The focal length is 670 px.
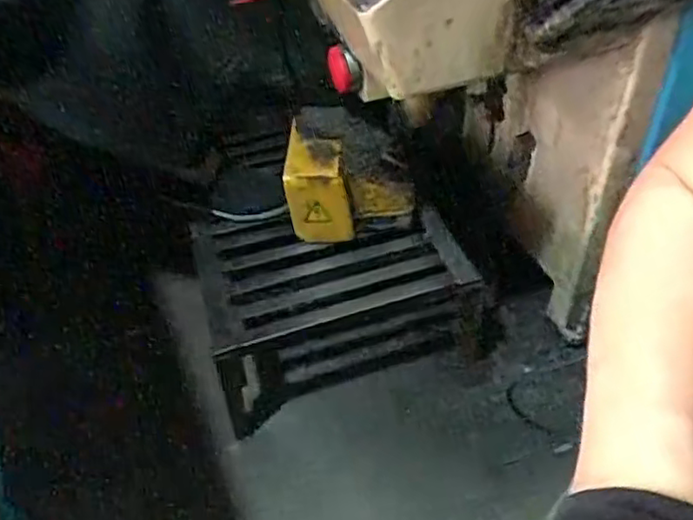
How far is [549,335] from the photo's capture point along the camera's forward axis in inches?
50.77

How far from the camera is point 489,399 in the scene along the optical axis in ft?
4.140

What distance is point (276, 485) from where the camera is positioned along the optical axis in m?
1.160

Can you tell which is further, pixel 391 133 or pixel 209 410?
pixel 391 133

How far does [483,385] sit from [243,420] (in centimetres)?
45.3

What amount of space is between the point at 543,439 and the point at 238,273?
0.632 meters

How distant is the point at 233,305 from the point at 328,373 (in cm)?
28.6

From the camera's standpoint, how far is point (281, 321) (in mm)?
1110

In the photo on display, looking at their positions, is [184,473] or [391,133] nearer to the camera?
[184,473]

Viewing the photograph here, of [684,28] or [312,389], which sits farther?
[312,389]

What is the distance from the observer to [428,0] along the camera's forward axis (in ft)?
2.453

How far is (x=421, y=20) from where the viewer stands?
2.515 ft

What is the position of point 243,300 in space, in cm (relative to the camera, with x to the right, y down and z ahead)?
(-17.4, 6.8, 113.9)

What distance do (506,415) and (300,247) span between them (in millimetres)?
504

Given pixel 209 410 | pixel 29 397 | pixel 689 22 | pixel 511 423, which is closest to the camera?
pixel 689 22

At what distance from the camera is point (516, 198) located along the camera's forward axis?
125.0 centimetres

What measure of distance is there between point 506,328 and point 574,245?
0.206m

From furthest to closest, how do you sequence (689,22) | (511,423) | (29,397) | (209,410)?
(511,423)
(209,410)
(29,397)
(689,22)

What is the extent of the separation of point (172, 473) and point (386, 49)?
0.750 m

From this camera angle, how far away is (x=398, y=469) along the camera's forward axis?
1.227 metres

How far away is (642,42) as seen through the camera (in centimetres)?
88.0

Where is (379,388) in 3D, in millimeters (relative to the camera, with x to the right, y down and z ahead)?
(63, 242, 1260)

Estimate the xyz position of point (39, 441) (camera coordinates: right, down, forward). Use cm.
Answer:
(-46.6, 27.6, 103.9)
